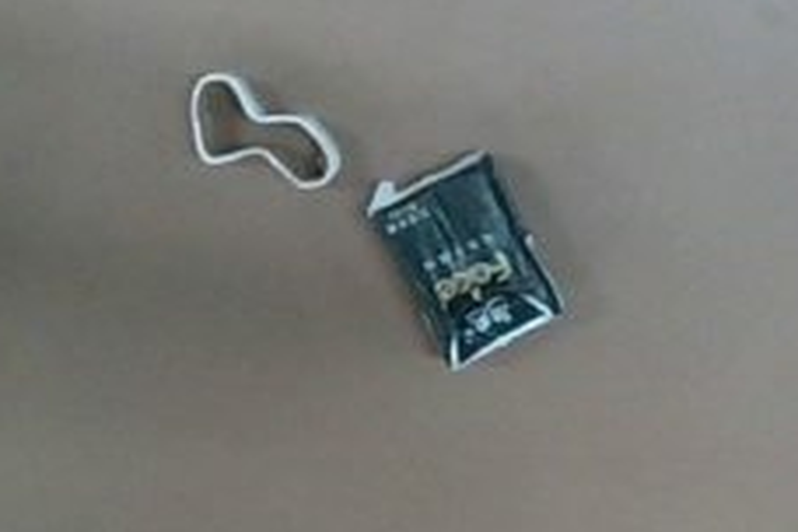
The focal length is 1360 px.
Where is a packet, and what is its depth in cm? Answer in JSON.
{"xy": [463, 260], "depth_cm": 54.1}
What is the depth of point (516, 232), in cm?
54.0
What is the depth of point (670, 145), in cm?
56.1
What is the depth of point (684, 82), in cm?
55.6
